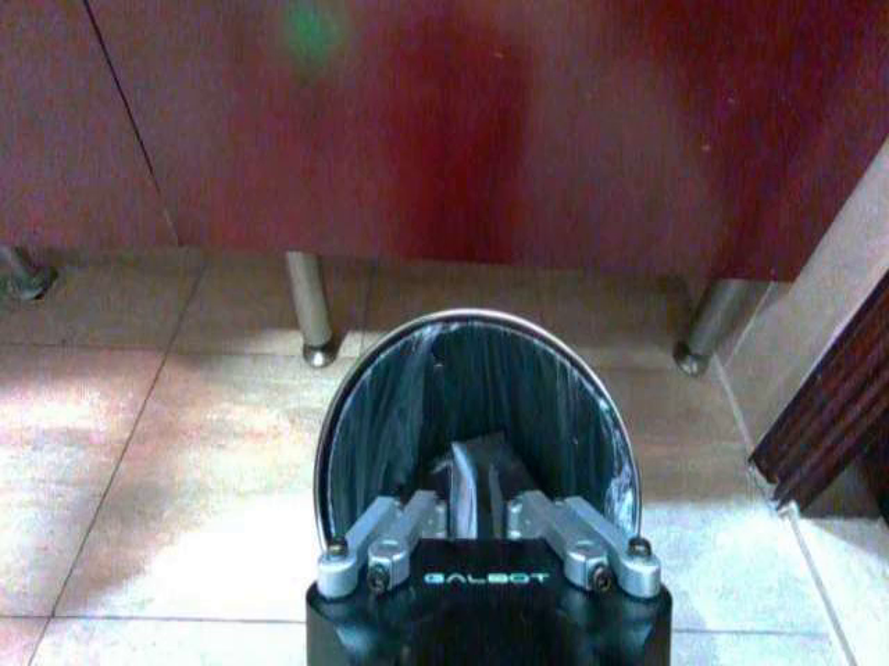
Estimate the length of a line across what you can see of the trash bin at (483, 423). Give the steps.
True span ≈ 22.0 cm
Edge pixels: (323, 430), (620, 418)
Span in the image = √((620 - 323)² + (430 - 418)²) = 297 px
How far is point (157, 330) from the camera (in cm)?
71.8
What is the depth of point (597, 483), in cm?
35.1
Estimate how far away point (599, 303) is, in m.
0.791
